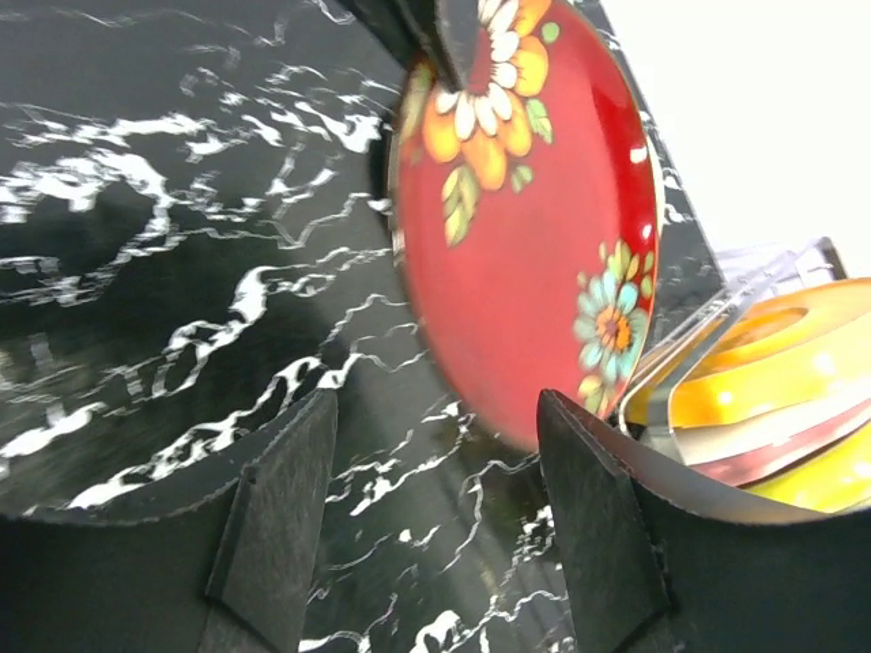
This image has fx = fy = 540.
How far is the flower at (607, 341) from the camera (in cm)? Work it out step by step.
Physical size ≈ 4.0 cm
Edges: (602, 376), (617, 282)
Size in pixels = √((617 − 602)² + (376 − 282)²) = 95 px
Distance from the camera = focal length × physical size / size in pixels = 540 × 4.0 / 95 = 22.7 cm
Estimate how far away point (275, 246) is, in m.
0.298
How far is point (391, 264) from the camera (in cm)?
34.2
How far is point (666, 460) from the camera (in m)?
0.092
